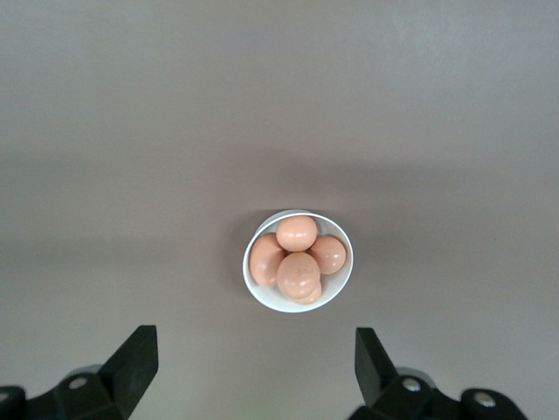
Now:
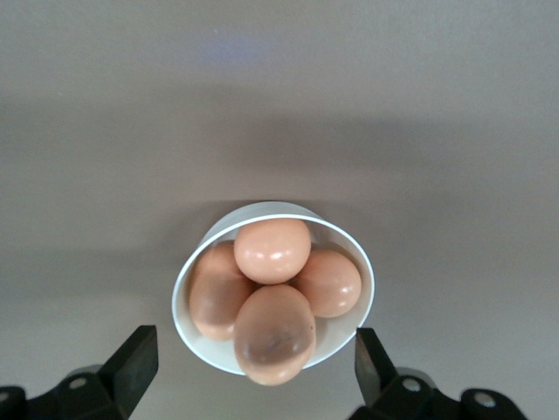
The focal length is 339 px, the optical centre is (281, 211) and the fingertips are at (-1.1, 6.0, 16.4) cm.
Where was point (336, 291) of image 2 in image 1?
[331, 257]
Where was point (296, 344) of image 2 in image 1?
[309, 278]
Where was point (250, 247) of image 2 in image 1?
[284, 231]
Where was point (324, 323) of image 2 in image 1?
[325, 279]
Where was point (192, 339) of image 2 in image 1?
[252, 287]
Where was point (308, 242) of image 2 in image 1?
[316, 229]
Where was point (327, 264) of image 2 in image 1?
[327, 243]
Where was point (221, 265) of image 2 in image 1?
[268, 245]
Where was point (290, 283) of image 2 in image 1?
[306, 251]
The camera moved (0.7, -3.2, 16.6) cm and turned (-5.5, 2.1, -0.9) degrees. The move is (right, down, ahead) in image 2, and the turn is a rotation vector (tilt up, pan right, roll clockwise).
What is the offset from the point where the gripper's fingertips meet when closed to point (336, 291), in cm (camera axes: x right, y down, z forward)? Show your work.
In image 1: (331, 257)
Lens distortion: small
Without the rotation = (331, 257) rotated by (5.5, -2.1, 0.9) degrees = (318, 225)
Parallax in y = 225 - 291 = -66 px
Pixels from centre = 225 - 211 = 14 px
Depth = (focal length * move down - pixels from centre * move ahead) / parallax = (339 * (-3.2) - 14 * 16.6) / (-66) = (-1084.8 - 232.4) / (-66) = -1317.2 / (-66) = 20.0 cm
Right of the camera = (x - centre x) * depth / focal length = (336 - 281) * 20.0 / 339 = 3.2 cm
Down from the camera = (y - centre y) * depth / focal length = (291 - 211) * 20.0 / 339 = 4.7 cm
From the fingertips = (right, down, depth) - fingertips = (3.2, 4.7, 20.0) - (-1.1, 6.0, 16.4) = (4.3, -1.3, 3.6) cm
If I closed now, would that point be between the fingertips? no
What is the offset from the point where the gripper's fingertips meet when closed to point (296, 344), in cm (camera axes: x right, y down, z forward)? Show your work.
In image 1: (309, 278)
Lens distortion: small
Without the rotation = (309, 278) rotated by (5.5, -2.1, 0.9) degrees = (295, 245)
Parallax in y = 245 - 344 = -99 px
Pixels from centre = 245 - 211 = 34 px
Depth = (focal length * move down - pixels from centre * move ahead) / parallax = (339 * (-3.2) - 34 * 16.6) / (-99) = (-1084.8 - 564.4) / (-99) = -1649.2 / (-99) = 16.7 cm
Right of the camera = (x - centre x) * depth / focal length = (296 - 281) * 16.7 / 339 = 0.7 cm
Down from the camera = (y - centre y) * depth / focal length = (344 - 211) * 16.7 / 339 = 6.6 cm
From the fingertips = (right, down, depth) - fingertips = (0.7, 6.6, 16.7) - (-1.1, 6.0, 16.4) = (1.8, 0.6, 0.3) cm
If I closed now, would that point be between the fingertips? yes
